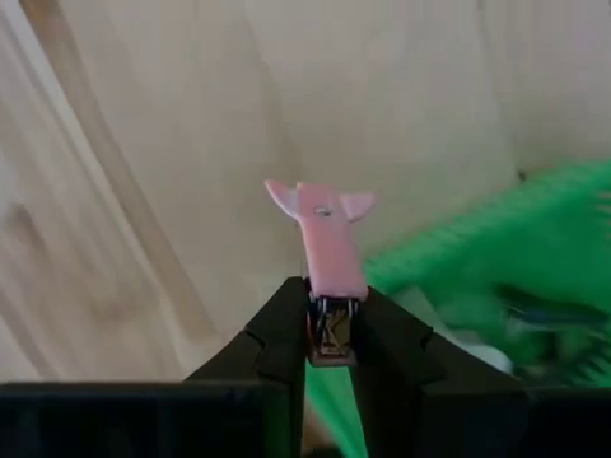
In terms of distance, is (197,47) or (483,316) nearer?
(197,47)

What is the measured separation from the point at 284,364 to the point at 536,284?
173mm

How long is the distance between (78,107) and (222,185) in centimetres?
7.3

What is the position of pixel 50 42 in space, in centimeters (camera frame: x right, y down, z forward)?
(-11.2, -8.1, 17.4)

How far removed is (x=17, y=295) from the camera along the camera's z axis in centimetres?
20.3

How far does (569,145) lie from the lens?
0.188 meters

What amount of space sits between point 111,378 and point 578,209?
0.244m

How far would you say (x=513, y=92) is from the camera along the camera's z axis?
0.182 m

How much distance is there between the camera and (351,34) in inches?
6.90

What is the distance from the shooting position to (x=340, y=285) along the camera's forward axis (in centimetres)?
9.1

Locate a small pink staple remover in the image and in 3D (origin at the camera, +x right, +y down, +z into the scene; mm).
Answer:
(322, 242), at (4, 3, 102)

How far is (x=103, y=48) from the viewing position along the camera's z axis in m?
0.175

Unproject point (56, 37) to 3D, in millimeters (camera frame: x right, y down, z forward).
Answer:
(-108, -83, 173)

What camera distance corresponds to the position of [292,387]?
2.53 inches

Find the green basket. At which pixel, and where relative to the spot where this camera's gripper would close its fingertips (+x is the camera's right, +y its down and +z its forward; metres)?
(537, 280), offset (0.103, 0.004, 0.086)

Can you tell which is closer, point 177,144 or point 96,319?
point 177,144

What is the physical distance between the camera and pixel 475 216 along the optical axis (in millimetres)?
187

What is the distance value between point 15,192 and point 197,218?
0.089m
